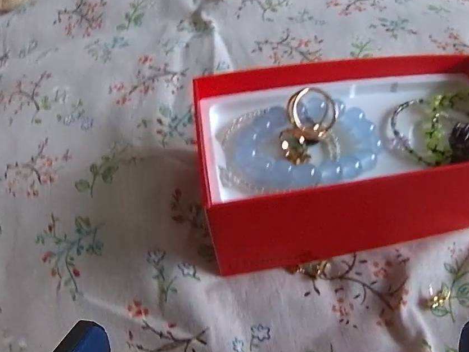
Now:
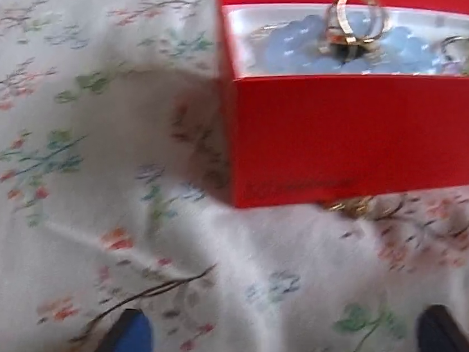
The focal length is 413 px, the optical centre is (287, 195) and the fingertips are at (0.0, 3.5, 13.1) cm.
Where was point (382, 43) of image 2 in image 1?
[336, 126]
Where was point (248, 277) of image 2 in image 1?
[232, 333]
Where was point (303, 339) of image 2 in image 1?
out of view
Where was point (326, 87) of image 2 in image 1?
[275, 204]
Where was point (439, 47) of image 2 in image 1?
[389, 118]
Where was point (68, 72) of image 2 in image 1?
[81, 158]
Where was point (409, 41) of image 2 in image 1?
[360, 122]
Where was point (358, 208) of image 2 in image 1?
[317, 270]
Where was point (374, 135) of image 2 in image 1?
[321, 224]
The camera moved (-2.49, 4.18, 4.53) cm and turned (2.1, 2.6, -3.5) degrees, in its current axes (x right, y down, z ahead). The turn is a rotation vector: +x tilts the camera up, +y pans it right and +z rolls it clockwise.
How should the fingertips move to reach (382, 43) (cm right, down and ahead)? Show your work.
Same point in image 1: (336, 126)
Lens distortion: too large to triangulate
Depth: about 17.6 cm
Right of the camera: about 4.3 cm
Down from the camera: about -6.9 cm
From the fingertips = (right, down, depth) - fingertips = (4.3, -6.9, 17.6) - (0.0, 3.5, 13.1) = (4.3, -10.4, 4.5) cm
Between the fingers? no
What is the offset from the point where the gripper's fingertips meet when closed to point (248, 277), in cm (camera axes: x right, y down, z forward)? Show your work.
Same point in image 1: (232, 333)
Lens distortion: too large to triangulate
Depth: about 13.5 cm
Right of the camera = (x - centre x) * depth / focal length = (248 - 287) * 13.5 / 413 = -1.3 cm
Down from the camera = (y - centre y) * depth / focal length = (277 - 195) * 13.5 / 413 = 2.7 cm
From the fingertips = (right, down, depth) - fingertips = (-1.3, 2.7, 13.5) - (0.0, 3.5, 13.1) = (-1.3, -0.8, 0.4) cm
Between the fingers? maybe
